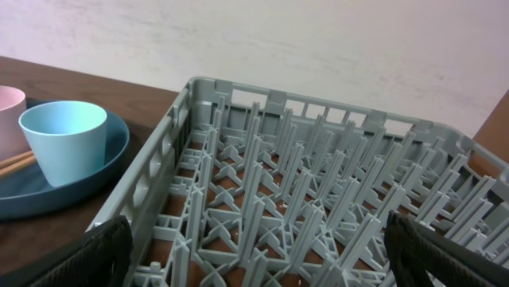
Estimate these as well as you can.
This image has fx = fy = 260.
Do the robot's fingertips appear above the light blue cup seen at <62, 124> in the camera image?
No
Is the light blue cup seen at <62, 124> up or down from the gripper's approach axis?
Down
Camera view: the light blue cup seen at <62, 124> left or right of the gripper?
Left
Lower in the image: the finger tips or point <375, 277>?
Point <375, 277>
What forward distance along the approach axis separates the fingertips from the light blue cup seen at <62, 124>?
0.200 m
